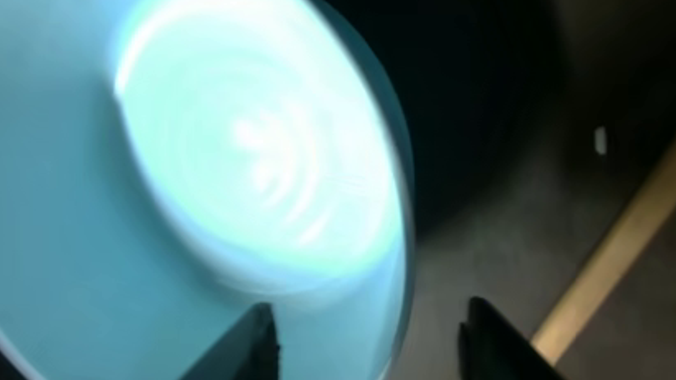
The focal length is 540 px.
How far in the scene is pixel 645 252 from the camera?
0.119 m

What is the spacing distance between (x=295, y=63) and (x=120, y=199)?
0.067 metres

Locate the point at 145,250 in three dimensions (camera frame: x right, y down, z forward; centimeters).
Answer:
(-5.5, 1.7, 15.6)

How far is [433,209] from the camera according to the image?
13.4cm

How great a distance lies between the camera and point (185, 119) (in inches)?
5.63

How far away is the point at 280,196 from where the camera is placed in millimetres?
142

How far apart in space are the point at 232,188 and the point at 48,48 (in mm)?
57

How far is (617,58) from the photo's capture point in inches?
4.24

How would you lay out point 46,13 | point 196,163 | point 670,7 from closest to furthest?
point 670,7 → point 46,13 → point 196,163

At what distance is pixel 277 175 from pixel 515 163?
0.195 ft

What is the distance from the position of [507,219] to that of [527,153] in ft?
0.057

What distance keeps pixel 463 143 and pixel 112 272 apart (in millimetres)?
101

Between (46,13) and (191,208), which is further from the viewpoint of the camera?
(191,208)

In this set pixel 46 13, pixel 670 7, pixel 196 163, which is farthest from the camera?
pixel 196 163

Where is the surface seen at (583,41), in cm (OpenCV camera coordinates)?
(5.2, -3.1, 10.9)

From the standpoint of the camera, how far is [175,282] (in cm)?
15.7

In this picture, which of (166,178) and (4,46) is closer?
(4,46)

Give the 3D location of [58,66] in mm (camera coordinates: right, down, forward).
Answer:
(-71, -31, 135)

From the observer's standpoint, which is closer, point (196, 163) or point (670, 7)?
point (670, 7)

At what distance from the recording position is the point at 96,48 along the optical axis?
0.137 metres

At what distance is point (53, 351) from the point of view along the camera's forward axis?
0.140 meters

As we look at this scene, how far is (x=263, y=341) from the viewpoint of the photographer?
84 mm
